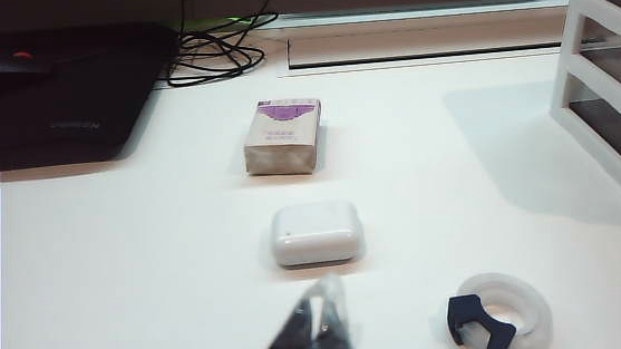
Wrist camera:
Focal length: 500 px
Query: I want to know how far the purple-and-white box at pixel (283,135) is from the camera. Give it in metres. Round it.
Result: Maybe 0.39 metres.
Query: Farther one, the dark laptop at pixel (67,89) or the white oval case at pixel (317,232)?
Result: Farther: the dark laptop
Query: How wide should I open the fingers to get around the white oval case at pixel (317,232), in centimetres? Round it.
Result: Close to 4 centimetres.
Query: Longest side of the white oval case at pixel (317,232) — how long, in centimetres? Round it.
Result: That's around 6 centimetres.
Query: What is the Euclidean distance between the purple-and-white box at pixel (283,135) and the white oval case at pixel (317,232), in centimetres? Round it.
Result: My estimate is 10 centimetres.
